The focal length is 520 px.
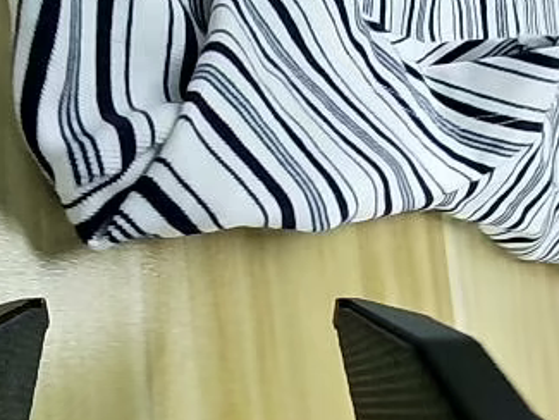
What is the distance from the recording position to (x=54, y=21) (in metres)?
0.110

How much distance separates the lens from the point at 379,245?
192 millimetres

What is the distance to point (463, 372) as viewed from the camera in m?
0.068

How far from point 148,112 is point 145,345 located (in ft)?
0.179

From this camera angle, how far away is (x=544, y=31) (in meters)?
0.324

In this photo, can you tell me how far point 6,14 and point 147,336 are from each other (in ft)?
0.257

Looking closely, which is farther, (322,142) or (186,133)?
(322,142)

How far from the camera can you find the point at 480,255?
23.1 cm

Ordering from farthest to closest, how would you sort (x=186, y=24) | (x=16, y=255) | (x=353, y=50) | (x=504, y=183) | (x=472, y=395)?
(x=504, y=183) → (x=353, y=50) → (x=186, y=24) → (x=16, y=255) → (x=472, y=395)

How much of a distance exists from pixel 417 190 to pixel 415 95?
0.036 meters

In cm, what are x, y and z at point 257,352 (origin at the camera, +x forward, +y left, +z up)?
(14.5, 0.6, -4.0)

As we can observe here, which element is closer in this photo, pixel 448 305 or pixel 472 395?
pixel 472 395

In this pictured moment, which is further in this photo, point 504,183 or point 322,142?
point 504,183

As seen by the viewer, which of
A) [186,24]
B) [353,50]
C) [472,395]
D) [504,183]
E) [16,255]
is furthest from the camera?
[504,183]

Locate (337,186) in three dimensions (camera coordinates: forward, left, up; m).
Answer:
(0.160, -0.017, 0.006)

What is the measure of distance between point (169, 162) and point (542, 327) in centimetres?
21.5

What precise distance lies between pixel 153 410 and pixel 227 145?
0.067m

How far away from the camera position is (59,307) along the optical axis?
10.7 cm

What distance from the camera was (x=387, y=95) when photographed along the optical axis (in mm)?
192

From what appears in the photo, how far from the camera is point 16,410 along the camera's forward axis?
80 millimetres

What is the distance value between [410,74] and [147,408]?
0.151 metres

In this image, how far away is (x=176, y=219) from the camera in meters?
0.116

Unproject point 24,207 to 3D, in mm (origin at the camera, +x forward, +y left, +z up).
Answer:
(106, 54, 1)
